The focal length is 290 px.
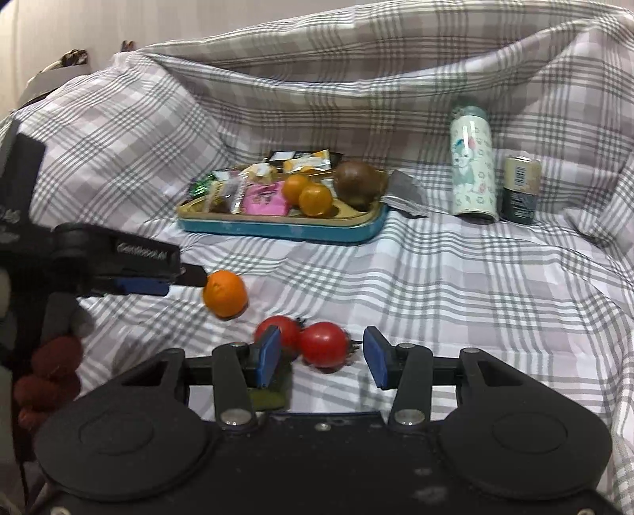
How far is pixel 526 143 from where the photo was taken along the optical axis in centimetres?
33.7

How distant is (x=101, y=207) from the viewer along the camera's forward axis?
34.2 cm

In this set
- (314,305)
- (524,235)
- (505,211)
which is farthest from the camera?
(505,211)

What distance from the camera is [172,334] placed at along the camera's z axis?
231mm

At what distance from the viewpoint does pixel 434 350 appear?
7.77 inches

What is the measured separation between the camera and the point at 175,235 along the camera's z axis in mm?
389

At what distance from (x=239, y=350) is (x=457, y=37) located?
47.9 centimetres

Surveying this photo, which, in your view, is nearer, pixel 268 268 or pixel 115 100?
pixel 268 268

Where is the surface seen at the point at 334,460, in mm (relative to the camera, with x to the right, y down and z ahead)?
(2, 36, 45)

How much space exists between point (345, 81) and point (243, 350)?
445mm

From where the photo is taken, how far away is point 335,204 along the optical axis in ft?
1.09

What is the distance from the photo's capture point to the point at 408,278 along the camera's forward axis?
26.9 centimetres

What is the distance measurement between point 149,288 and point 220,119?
1.507 ft

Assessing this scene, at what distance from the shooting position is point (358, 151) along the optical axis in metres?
0.49

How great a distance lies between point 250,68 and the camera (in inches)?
17.69

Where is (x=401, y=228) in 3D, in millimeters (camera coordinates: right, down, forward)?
(88, -38, 332)

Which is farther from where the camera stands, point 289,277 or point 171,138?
point 171,138

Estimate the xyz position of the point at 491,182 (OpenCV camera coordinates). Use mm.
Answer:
(221, -105, 337)

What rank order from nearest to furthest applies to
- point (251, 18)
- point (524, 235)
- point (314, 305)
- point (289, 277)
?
point (314, 305)
point (289, 277)
point (524, 235)
point (251, 18)

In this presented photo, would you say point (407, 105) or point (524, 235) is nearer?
point (524, 235)

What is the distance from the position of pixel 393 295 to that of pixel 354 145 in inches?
12.87

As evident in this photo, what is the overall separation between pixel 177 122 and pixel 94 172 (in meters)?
0.19

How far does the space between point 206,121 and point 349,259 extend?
411 mm
